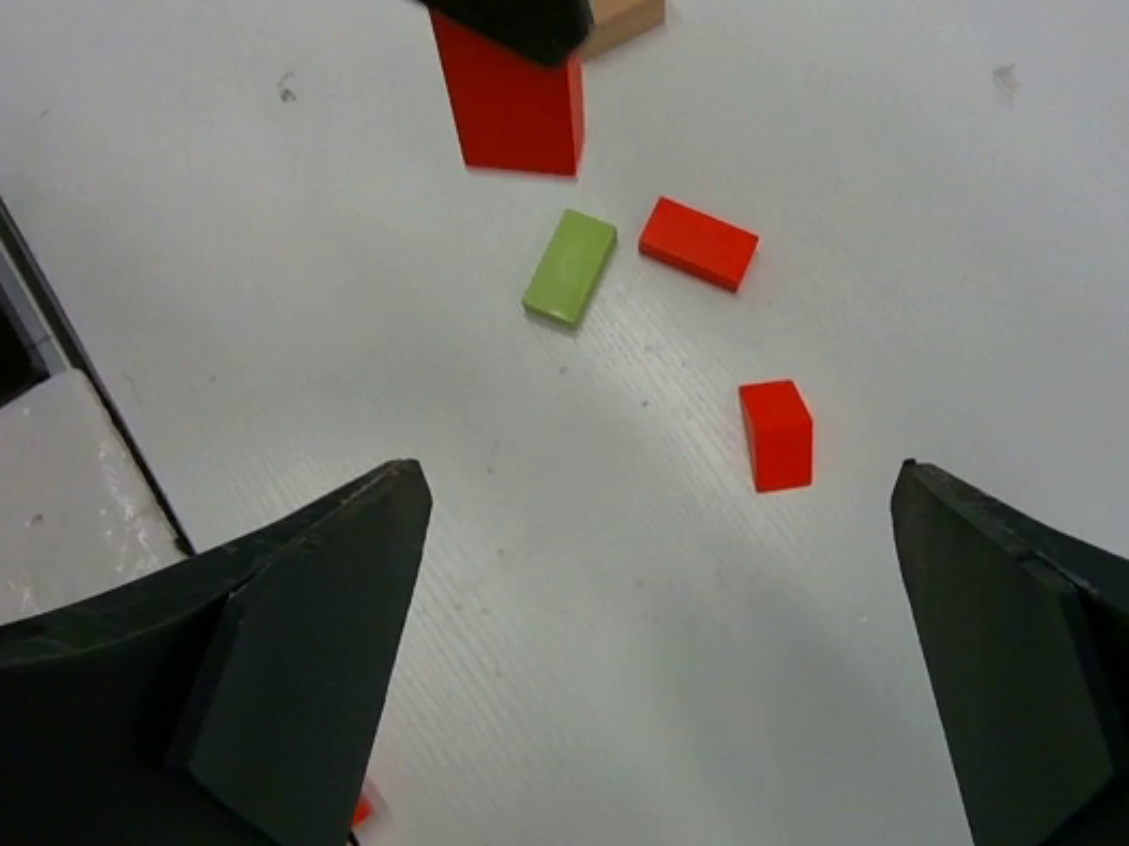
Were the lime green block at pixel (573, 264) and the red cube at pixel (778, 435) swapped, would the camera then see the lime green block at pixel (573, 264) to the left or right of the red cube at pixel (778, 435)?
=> right
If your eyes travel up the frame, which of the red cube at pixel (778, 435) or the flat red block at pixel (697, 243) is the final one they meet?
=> the flat red block
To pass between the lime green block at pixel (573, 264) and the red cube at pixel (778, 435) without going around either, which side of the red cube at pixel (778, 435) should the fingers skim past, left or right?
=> left
